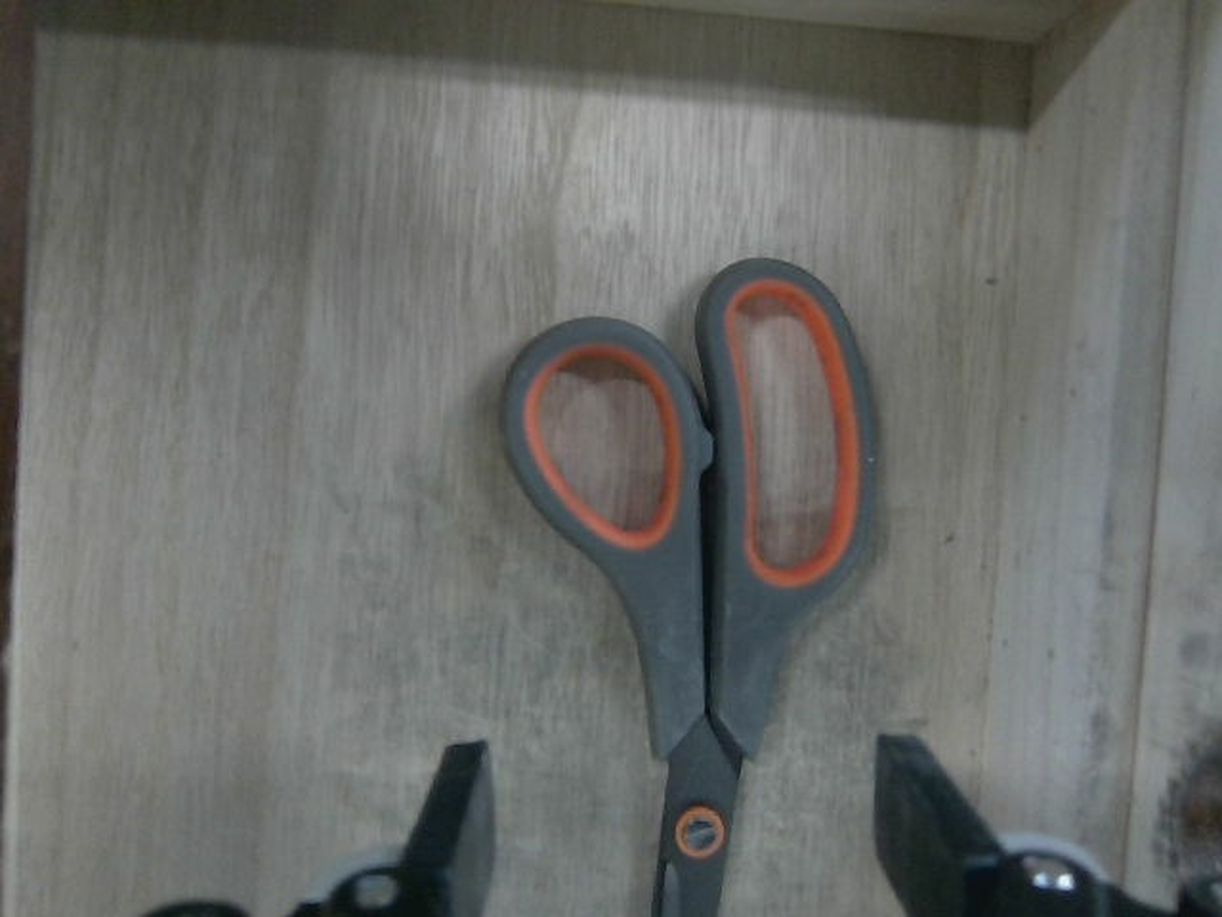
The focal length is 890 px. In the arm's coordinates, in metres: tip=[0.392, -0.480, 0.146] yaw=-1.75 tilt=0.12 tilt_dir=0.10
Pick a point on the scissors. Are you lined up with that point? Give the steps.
Scissors: pixel (715, 610)
Where the gripper would land: (677, 740)
Error right in the image ~ 0.009 m
Error up in the image ~ 0.027 m
Image right, in the arm's axes = (cos(yaw), sin(yaw)) = (cos(-1.75), sin(-1.75)) = (-0.178, -0.984)
Image up, in the arm's axes = (-sin(yaw), cos(yaw)) = (0.984, -0.178)
Move = error right * image right + error up * image up = 0.009 * (-0.178, -0.984) + 0.027 * (0.984, -0.178) = (0.025, -0.014) m
New position = tip + move = (0.392, -0.480) + (0.025, -0.014) = (0.417, -0.494) m
Distance to move = sqrt(0.025**2 + (-0.014)**2) = 0.029 m
Lined up (within 0.02 m)? 0.029 >= 0.02, so no
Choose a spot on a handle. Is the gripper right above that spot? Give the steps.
Handle: pixel (760, 597)
Where the gripper would land: (677, 740)
Error right in the image ~ 0.018 m
Error up in the image ~ 0.030 m
Image right, in the arm's axes = (cos(yaw), sin(yaw)) = (cos(-1.75), sin(-1.75)) = (-0.178, -0.984)
Image up, in the arm's axes = (-sin(yaw), cos(yaw)) = (0.984, -0.178)
Move = error right * image right + error up * image up = 0.018 * (-0.178, -0.984) + 0.030 * (0.984, -0.178) = (0.026, -0.023) m
New position = tip + move = (0.392, -0.480) + (0.026, -0.023) = (0.418, -0.503) m
Distance to move = sqrt(0.026**2 + (-0.023)**2) = 0.035 m
Lined up (within 0.02 m)? 0.035 >= 0.02, so no
